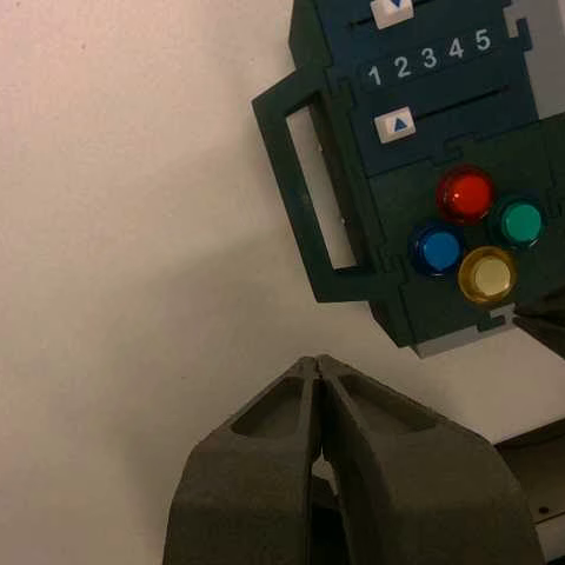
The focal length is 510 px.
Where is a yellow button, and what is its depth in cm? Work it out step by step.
Pixel: (487, 274)
Endpoints: (487, 246), (487, 307)
Size in the image = 307 - 246 = 61 px
Actual size: about 3.5 cm
Depth = focal length * actual size / size in the image = 510 * 3.5 / 61 = 29.3 cm
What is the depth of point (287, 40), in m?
0.334
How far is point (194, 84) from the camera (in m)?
0.338
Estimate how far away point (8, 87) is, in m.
0.333
